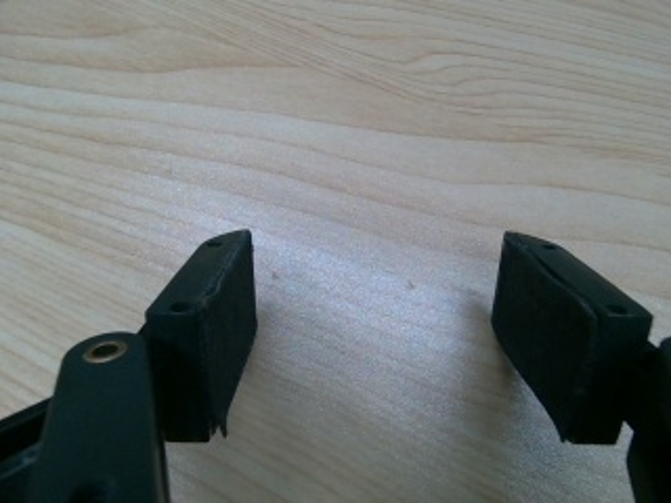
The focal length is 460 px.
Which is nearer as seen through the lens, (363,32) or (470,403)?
(470,403)

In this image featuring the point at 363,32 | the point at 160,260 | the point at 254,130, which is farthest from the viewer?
the point at 363,32

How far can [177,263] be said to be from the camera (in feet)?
0.375

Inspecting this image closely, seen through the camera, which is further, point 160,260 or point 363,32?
point 363,32

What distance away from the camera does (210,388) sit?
0.067 m

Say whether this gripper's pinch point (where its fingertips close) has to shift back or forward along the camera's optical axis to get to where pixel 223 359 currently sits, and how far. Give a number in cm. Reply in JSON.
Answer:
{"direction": "back", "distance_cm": 4.0}

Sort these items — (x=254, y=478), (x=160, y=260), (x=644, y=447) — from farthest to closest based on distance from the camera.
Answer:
(x=160, y=260)
(x=254, y=478)
(x=644, y=447)

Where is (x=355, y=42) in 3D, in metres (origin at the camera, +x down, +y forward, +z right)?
(-0.072, 0.156, 0.007)

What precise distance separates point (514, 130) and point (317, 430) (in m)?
0.102

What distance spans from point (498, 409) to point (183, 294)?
0.228 feet

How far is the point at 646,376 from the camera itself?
0.063 m

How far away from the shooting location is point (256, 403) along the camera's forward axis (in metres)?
0.098

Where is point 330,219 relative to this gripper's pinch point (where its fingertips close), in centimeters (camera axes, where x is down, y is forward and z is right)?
(-1.5, 0.8, -1.1)

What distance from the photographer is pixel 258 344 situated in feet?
0.341

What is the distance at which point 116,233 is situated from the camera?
0.119m

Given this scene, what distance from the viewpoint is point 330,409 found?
3.81 inches

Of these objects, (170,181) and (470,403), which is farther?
(170,181)

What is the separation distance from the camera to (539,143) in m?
0.134

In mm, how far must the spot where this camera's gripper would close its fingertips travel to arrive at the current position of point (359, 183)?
29

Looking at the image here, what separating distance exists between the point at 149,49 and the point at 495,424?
6.11 inches

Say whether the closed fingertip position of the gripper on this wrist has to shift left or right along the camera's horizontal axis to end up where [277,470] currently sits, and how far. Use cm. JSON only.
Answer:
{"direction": "left", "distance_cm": 2.1}

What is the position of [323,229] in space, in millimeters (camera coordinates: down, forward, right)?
(-6, 119, -3)

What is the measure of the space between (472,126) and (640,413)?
9.5 cm

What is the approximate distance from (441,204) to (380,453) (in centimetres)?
6.5

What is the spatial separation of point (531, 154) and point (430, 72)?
0.043 metres

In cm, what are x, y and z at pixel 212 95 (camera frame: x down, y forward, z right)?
(-4.9, 14.4, -3.9)

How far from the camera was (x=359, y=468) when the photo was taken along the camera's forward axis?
91mm
